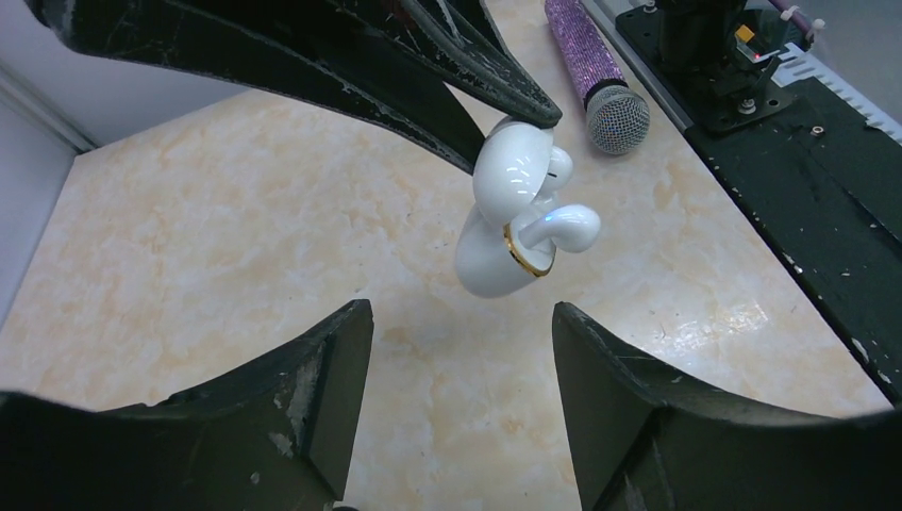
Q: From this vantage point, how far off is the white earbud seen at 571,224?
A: 129mm
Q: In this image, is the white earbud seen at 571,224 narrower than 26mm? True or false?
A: true
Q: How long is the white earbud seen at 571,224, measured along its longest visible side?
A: 22mm
